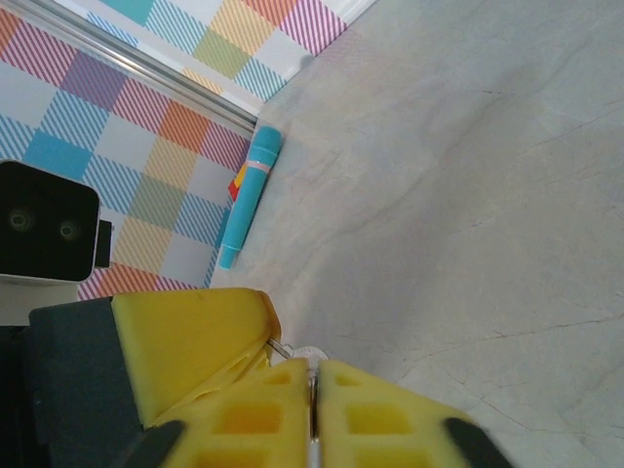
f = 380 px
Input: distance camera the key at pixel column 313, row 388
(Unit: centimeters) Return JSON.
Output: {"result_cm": 8.1}
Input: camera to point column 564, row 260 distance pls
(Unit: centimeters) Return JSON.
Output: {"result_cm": 21.5}
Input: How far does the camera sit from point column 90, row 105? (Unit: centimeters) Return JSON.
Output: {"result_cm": 68.5}
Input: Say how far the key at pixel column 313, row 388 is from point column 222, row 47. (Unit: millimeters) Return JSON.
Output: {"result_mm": 718}
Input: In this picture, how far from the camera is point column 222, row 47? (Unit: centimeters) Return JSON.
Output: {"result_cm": 67.8}
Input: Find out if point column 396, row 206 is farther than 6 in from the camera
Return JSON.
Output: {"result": true}
